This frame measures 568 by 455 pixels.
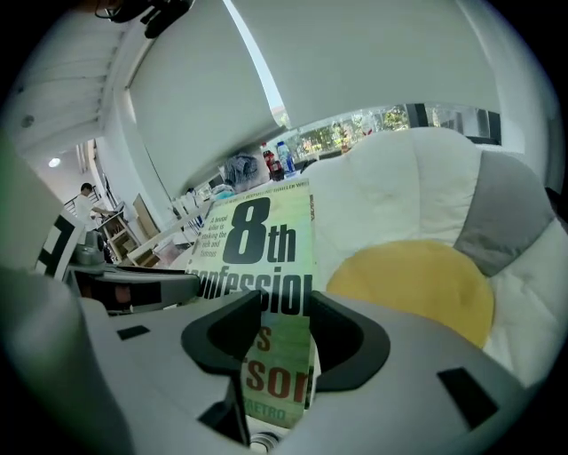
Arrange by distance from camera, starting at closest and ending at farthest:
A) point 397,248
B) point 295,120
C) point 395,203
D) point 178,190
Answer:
point 397,248 < point 395,203 < point 295,120 < point 178,190

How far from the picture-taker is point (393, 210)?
32.2 centimetres

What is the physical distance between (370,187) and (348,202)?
0.085 metres

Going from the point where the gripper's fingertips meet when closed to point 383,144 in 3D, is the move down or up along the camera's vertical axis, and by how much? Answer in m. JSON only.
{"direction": "up", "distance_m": 0.321}

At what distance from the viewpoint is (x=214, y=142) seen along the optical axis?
87.3cm

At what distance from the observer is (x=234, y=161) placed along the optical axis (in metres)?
0.852

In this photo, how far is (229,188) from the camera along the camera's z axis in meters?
1.066

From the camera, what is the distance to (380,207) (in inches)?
13.48

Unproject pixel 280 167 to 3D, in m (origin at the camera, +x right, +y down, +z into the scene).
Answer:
(-0.006, -0.349, 0.740)

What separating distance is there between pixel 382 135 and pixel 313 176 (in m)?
0.287

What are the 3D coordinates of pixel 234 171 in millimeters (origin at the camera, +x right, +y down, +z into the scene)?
(-321, -385, 864)

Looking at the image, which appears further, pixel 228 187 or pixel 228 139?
pixel 228 187

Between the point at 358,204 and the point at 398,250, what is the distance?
0.559ft

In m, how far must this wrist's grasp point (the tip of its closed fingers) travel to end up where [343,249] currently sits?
0.318

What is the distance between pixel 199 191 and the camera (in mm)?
1264

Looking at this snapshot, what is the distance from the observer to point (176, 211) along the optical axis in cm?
126.0

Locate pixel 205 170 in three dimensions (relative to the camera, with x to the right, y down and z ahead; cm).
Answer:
(-66.7, -50.7, 104.1)

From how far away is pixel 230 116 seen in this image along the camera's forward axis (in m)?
0.733

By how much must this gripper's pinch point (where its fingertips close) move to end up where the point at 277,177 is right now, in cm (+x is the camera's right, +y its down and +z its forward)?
(-1.5, -35.5, 67.0)

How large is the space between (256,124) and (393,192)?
2.735ft

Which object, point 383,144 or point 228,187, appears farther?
point 228,187

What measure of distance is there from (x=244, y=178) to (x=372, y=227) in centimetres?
82.1

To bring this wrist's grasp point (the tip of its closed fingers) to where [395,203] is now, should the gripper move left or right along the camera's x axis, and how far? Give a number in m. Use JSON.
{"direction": "right", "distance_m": 0.340}

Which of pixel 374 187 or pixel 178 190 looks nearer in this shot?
pixel 374 187

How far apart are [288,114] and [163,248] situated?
1.772 meters

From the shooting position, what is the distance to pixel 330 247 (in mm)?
376

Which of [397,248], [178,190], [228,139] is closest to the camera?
[397,248]
